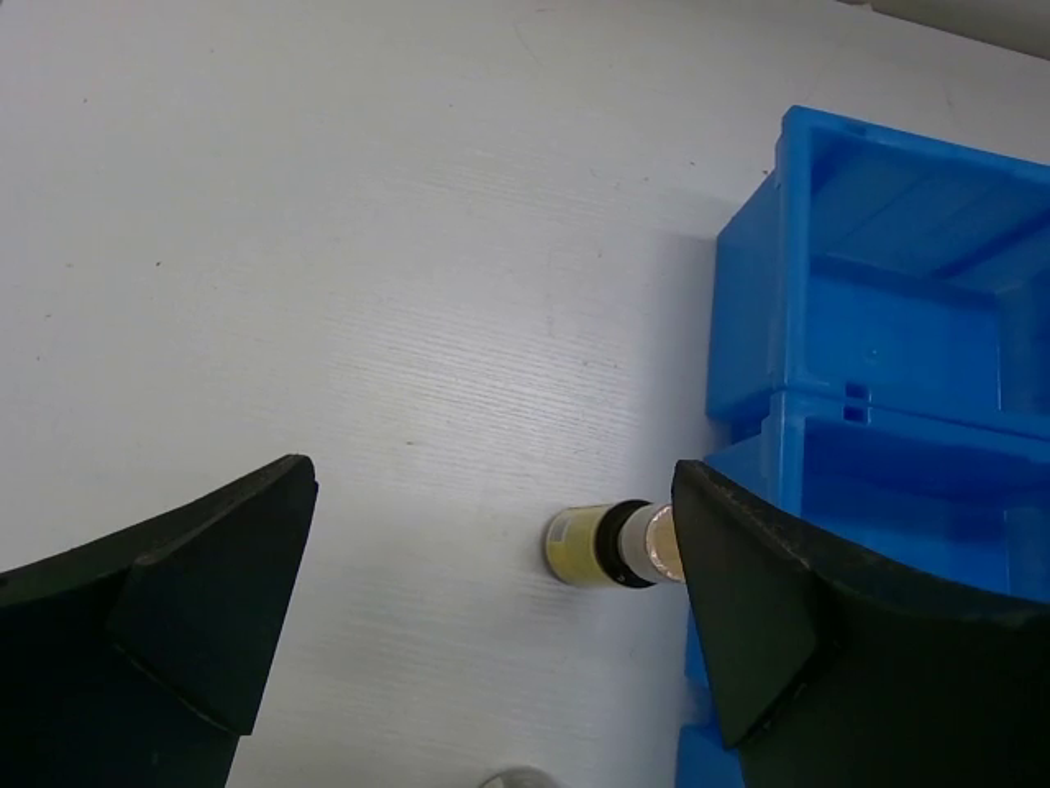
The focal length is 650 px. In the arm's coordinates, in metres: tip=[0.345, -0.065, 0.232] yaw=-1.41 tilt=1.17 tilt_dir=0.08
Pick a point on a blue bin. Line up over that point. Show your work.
Blue bin: at (883, 274)
Spot straight below the gripper: (434, 535)
Error right in the image ≈ 0.298 m
Error up in the image ≈ 0.177 m
Image right, in the arm's axes = (cos(yaw), sin(yaw)) = (cos(-1.41), sin(-1.41)) = (0.160, -0.987)
Image up, in the arm's axes = (-sin(yaw), cos(yaw)) = (0.987, 0.160)
Move = error right * image right + error up * image up = 0.298 * (0.160, -0.987) + 0.177 * (0.987, 0.160) = (0.222, -0.266) m
Goal = tip + move = (0.345, -0.065) + (0.222, -0.266) = (0.567, -0.331) m
Length of the move = sqrt(0.222^2 + (-0.266)^2) = 0.346 m
Lined up before the move (within 0.02 m)? 0.346 >= 0.02, so no
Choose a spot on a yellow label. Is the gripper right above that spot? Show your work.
Yellow label: at (570, 532)
Spot straight below the gripper: (434, 535)
Error right in the image ≈ 0.062 m
Error up in the image ≈ -0.002 m
Image right, in the arm's axes = (cos(yaw), sin(yaw)) = (cos(-1.41), sin(-1.41)) = (0.160, -0.987)
Image up, in the arm's axes = (-sin(yaw), cos(yaw)) = (0.987, 0.160)
Move = error right * image right + error up * image up = 0.062 * (0.160, -0.987) + (-0.002) * (0.987, 0.160) = (0.008, -0.062) m
Goal = tip + move = (0.345, -0.065) + (0.008, -0.062) = (0.353, -0.127) m
Length of the move = sqrt(0.008^2 + (-0.062)^2) = 0.063 m
Lined up (within 0.02 m)? 0.063 >= 0.02, so no
